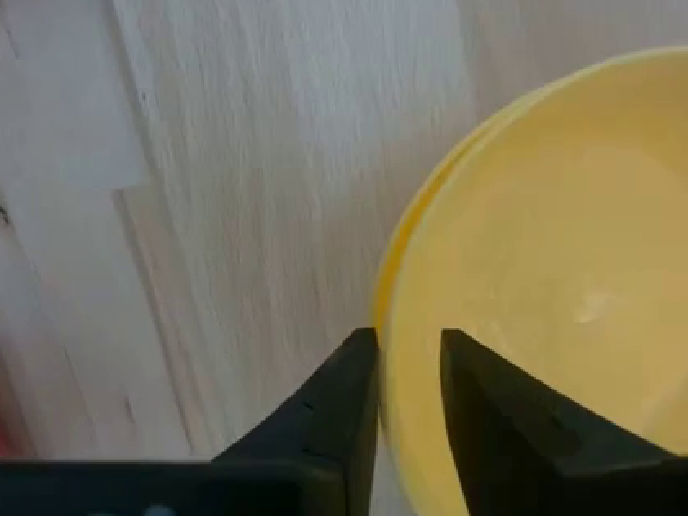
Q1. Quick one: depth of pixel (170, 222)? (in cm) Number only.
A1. 28.2

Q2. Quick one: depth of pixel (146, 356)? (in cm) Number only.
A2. 29.0

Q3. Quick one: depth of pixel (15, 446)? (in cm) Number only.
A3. 28.4

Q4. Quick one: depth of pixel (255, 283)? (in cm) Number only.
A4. 14.7

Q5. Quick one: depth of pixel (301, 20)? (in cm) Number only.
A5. 13.9

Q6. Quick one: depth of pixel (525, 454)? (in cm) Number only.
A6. 6.4

